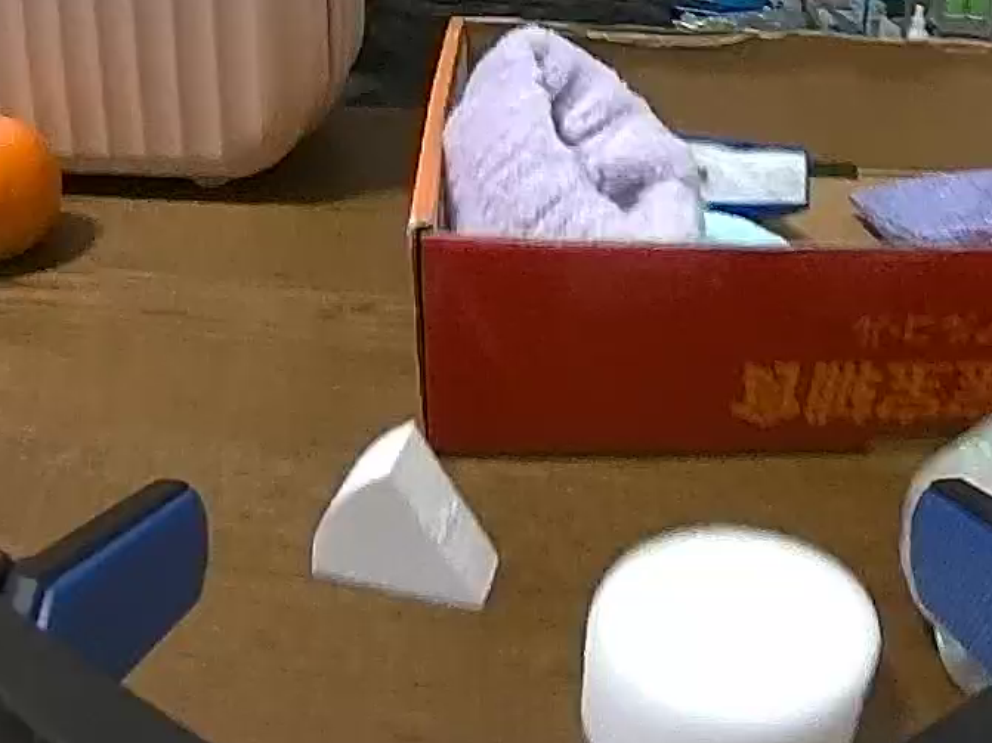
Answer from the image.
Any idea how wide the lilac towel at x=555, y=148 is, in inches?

around 2.7 in

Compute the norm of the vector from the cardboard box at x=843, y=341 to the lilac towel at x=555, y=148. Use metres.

around 0.095 m

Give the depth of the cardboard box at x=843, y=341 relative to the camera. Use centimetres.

around 29.6 cm

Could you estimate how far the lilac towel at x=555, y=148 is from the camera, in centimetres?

around 30.2 cm

